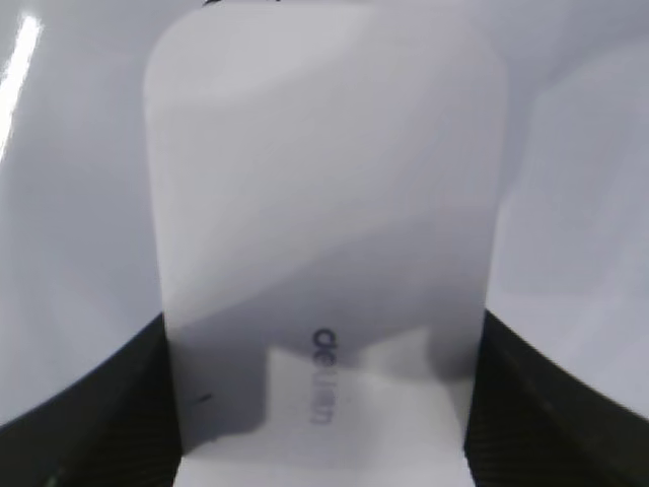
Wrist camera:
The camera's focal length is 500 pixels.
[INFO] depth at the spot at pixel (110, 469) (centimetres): 7
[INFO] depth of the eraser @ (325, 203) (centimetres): 9
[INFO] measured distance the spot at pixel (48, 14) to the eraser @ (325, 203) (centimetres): 17
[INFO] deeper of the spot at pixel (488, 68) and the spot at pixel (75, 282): spot at pixel (75, 282)
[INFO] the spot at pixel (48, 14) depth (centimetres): 20
